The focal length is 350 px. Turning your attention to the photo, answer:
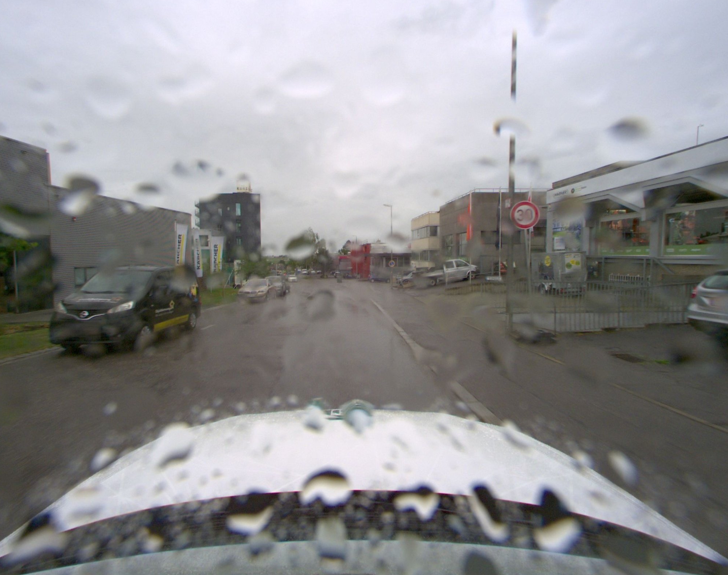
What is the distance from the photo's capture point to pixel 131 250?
26818mm

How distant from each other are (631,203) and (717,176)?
3238mm

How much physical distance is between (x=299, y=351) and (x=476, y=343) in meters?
3.78

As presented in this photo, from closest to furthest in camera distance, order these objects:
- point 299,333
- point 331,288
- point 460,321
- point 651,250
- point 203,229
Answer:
point 299,333 < point 460,321 < point 651,250 < point 331,288 < point 203,229

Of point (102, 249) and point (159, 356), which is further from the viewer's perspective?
point (102, 249)

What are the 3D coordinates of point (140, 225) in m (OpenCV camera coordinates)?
(-18.83, -5.15, 27.94)

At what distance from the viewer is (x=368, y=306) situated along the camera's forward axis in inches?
672

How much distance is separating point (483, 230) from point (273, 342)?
5362mm

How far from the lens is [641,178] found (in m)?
17.0

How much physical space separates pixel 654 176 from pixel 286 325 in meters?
17.0

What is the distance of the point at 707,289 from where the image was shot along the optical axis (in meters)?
6.99

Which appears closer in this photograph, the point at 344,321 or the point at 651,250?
the point at 344,321

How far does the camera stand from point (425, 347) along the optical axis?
25.2 ft

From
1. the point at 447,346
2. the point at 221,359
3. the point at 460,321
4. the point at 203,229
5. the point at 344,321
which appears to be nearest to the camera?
the point at 221,359

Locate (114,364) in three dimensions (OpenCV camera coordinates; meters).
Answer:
(-4.78, 1.45, 6.40)

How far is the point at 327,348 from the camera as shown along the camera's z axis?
24.6 feet

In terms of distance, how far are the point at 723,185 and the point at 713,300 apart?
9515 mm

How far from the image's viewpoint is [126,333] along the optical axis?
6746 mm

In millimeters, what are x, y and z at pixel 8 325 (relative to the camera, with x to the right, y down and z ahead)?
(-14220, 1492, 12980)

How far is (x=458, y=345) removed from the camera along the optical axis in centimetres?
764

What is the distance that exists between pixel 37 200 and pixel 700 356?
28703 mm

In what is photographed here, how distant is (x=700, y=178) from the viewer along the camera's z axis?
43.9 feet
